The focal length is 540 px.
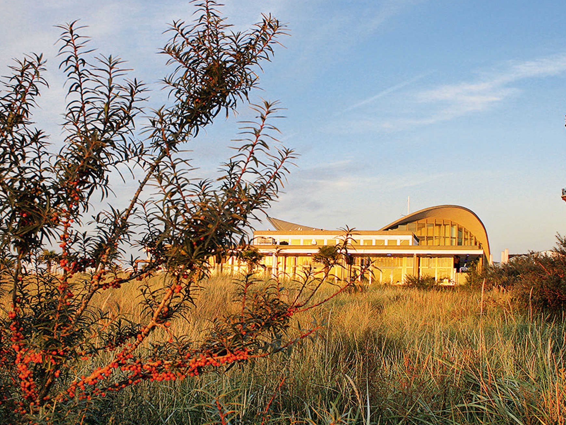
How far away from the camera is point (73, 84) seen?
8.22ft

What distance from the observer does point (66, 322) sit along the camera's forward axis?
2317 mm

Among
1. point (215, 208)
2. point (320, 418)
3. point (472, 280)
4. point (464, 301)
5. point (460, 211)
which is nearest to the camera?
point (215, 208)

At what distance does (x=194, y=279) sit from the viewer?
2346 mm

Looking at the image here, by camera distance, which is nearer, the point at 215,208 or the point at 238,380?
the point at 215,208

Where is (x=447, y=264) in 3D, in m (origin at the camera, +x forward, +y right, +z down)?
(32.55, 10.05, 3.18)

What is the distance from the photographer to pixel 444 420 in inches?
148

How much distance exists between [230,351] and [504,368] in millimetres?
3193

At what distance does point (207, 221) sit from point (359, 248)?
2968 cm

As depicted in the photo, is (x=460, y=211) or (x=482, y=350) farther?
(x=460, y=211)

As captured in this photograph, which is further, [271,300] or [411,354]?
[411,354]

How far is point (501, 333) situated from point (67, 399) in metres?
5.72

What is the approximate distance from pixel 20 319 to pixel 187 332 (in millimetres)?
4066

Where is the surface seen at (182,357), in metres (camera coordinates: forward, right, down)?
(2.42, -0.45, 0.65)

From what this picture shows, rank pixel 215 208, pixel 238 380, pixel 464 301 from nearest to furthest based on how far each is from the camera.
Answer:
pixel 215 208, pixel 238 380, pixel 464 301

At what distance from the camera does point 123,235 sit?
245 cm

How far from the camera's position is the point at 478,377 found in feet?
14.5

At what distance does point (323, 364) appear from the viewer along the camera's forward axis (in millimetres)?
5389

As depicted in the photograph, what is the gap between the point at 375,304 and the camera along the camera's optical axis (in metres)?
12.0

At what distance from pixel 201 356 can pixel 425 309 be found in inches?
336

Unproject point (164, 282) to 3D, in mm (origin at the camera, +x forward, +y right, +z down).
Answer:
(2576, -562, 335)

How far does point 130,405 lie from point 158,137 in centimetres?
201

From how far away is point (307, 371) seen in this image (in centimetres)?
491
